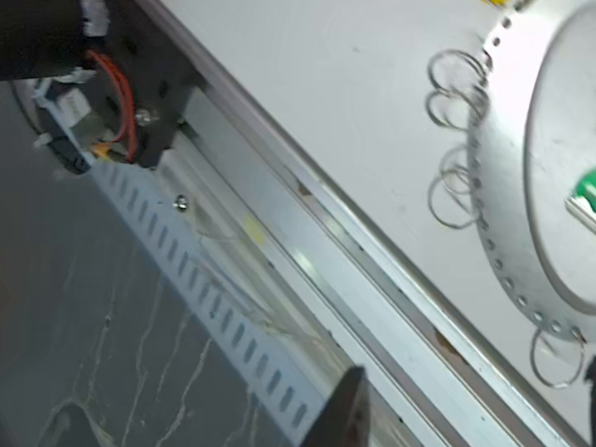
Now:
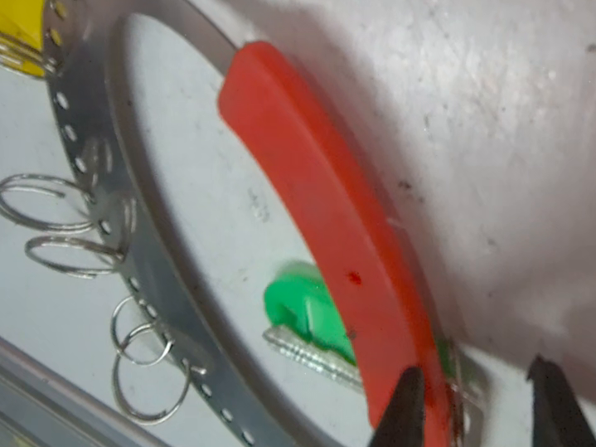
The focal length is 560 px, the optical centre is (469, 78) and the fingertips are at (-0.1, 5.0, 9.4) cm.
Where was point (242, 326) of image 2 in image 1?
[538, 191]
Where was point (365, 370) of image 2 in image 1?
out of view
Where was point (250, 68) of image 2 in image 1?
out of view
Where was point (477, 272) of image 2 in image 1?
out of view
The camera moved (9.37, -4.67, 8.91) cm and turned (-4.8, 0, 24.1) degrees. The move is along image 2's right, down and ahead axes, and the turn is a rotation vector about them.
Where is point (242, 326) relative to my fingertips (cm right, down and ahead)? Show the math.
In image 1: (538, 191)
Lens distortion: small
Without the rotation = (538, 191) rotated by (4.8, 0, -24.1) degrees = (567, 107)
Parallax in x = 567 − 242 = 325 px
Pixels from centre = 567 − 469 = 98 px
Depth = (focal length × move right − pixels from centre × move ahead) / parallax = (560 × 9.37 − 98 × 8.91) / 325 = (5247.2 − 873.18) / 325 = 4374.02 / 325 = 13.5 cm
Right of the camera ≈ -5.5 cm
Down from the camera ≈ 5.6 cm
From the fingertips = (right, down, depth) − fingertips = (-5.5, 5.6, 13.5) − (-0.1, 5.0, 9.4) = (-5.4, 0.6, 4.1) cm
Between the fingers? no
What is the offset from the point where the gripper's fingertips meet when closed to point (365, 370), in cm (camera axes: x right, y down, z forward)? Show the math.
In image 1: out of view, so can't triangulate
Depth by eye ≈ 10.7 cm
Right of the camera ≈ -2.0 cm
Down from the camera ≈ 5.2 cm
From the fingertips = (right, down, depth) − fingertips = (-2.0, 5.2, 10.7) − (-0.1, 5.0, 9.4) = (-1.9, 0.2, 1.3) cm
Between the fingers? maybe
